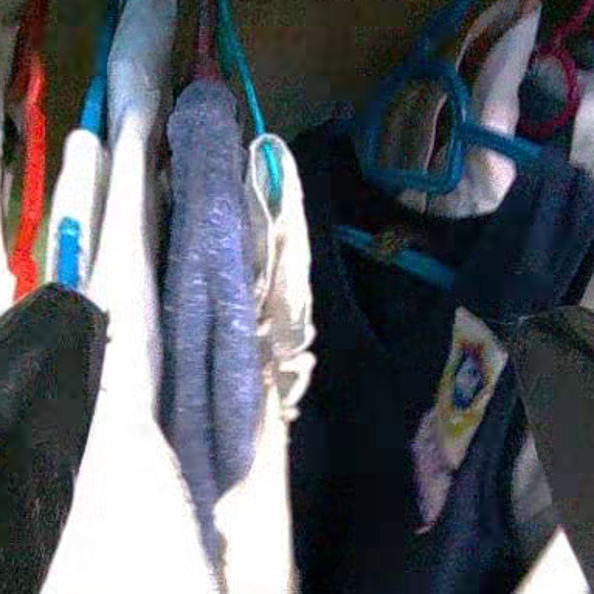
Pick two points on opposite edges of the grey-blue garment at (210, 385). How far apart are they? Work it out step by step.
True size ≈ 16.6 cm
Edges: (208, 560), (215, 73)
Size in the image = √((215 − 208)² + (560 − 73)²) = 487 px
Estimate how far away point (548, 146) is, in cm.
30.1
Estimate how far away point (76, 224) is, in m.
0.203
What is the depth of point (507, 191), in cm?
28.5
